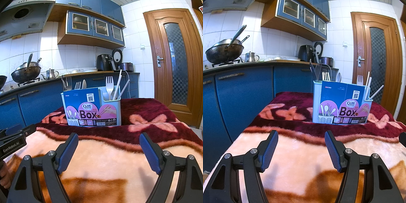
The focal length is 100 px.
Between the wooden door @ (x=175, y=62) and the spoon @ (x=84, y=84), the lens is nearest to the spoon.
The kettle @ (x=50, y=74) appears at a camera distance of 973 mm.
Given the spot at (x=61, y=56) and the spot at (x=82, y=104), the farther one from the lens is the spot at (x=61, y=56).
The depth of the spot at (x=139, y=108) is 390 mm.
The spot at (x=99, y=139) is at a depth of 215 mm.
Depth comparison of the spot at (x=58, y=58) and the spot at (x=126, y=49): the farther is the spot at (x=126, y=49).
